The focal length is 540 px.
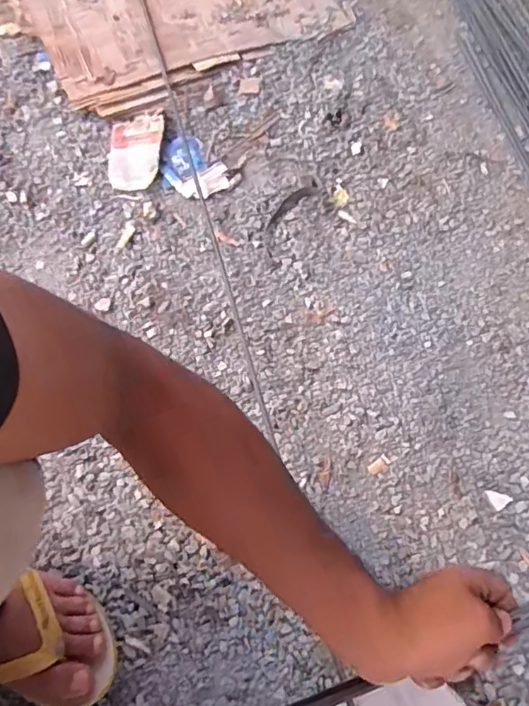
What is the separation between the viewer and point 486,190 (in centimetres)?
76.7

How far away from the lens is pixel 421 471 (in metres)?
0.60

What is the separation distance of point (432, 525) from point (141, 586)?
0.31 meters

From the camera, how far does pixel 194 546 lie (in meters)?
0.57

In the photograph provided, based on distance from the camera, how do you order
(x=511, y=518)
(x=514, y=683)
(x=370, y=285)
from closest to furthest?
(x=514, y=683) → (x=511, y=518) → (x=370, y=285)

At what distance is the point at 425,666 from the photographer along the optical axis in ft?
1.13

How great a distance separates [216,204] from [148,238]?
4.20 inches

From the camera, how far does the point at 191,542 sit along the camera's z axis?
576 mm

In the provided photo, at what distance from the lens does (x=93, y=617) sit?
0.53 m

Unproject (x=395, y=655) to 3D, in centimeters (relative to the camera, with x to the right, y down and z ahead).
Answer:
(8.3, 19.1, 34.3)

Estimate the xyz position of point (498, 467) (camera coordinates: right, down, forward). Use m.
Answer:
(0.261, 0.128, 0.607)

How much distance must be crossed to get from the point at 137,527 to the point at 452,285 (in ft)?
1.60

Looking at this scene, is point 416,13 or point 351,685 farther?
point 416,13

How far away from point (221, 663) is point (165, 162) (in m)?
0.63

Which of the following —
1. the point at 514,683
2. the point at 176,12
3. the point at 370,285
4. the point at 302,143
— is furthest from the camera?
the point at 176,12

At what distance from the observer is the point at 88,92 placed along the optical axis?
83.2 cm

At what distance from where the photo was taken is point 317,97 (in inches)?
32.64

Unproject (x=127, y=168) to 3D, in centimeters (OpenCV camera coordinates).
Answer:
(-19.5, -26.3, 77.3)

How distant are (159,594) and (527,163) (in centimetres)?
75.7

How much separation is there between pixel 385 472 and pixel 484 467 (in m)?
0.11

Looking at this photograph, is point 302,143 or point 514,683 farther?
point 302,143

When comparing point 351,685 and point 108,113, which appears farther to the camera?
point 108,113

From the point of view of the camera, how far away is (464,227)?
744 mm
